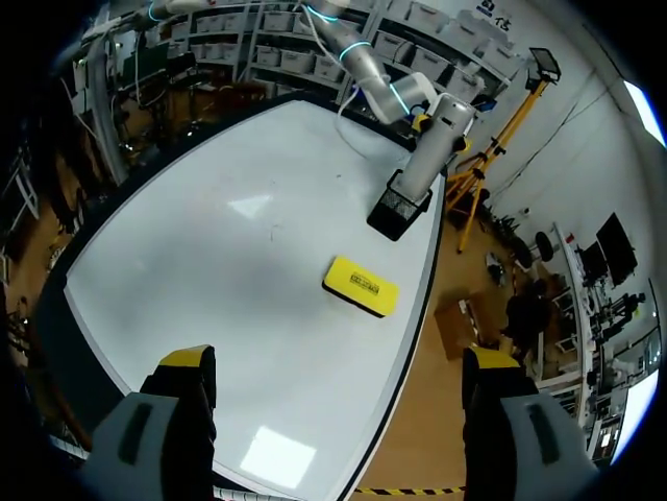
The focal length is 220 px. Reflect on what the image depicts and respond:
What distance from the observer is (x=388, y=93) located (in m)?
0.398

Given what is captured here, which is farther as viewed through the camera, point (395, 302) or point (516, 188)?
point (516, 188)

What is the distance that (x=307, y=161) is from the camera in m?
0.462

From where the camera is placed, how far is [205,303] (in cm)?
25.5

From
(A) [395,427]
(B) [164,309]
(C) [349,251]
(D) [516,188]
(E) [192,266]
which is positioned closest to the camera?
(B) [164,309]

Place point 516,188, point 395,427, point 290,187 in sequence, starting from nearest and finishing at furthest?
point 290,187
point 395,427
point 516,188

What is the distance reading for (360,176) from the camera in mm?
484

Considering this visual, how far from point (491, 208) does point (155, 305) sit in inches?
119.59

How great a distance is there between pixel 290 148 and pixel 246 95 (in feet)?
6.331

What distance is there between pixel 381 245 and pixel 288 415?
31.6 cm

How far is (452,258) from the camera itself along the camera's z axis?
1640 millimetres

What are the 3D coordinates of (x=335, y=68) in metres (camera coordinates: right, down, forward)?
(-0.037, -1.687, 1.454)

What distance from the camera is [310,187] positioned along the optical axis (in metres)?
0.419

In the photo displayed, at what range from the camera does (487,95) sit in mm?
1117

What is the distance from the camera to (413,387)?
3.340ft

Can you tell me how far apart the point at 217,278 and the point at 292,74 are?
2262 millimetres

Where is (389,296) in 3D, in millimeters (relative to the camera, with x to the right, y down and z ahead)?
(75, 62, 318)

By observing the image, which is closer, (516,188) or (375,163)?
(375,163)

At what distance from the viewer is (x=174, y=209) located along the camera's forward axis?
1.003 ft

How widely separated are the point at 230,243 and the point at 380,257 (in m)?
0.252

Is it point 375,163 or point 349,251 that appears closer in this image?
point 349,251

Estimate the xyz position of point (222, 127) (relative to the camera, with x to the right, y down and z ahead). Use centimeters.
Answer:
(-30.9, -33.7, 45.1)

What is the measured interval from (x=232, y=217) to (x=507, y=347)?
212.0cm
